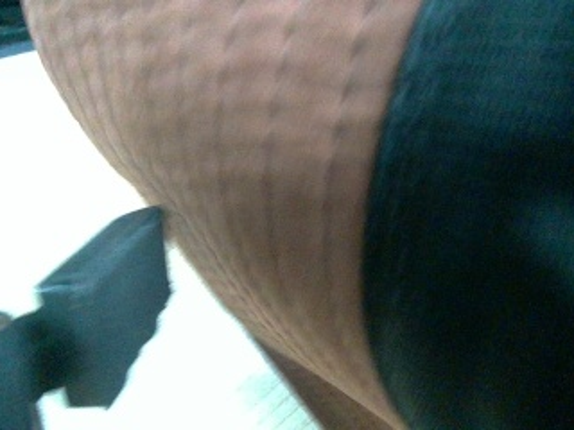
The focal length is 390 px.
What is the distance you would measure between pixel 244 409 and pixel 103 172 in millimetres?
184

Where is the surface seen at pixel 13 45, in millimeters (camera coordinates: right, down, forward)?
(-988, -613, 1394)

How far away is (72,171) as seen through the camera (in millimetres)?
267

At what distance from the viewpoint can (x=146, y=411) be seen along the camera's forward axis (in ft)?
0.59

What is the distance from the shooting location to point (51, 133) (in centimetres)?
29.0

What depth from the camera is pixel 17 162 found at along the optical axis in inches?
10.60

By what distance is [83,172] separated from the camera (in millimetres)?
267

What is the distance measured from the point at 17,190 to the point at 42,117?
78mm

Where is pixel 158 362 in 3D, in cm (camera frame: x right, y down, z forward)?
(-6.3, 7.3, 19.2)

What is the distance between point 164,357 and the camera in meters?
0.19

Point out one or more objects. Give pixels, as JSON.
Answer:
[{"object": "brown brim", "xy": [269, 162]}]

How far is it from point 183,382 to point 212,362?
1.6 centimetres

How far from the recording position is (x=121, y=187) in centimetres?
26.1

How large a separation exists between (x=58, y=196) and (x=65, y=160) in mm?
34

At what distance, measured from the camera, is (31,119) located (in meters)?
0.30
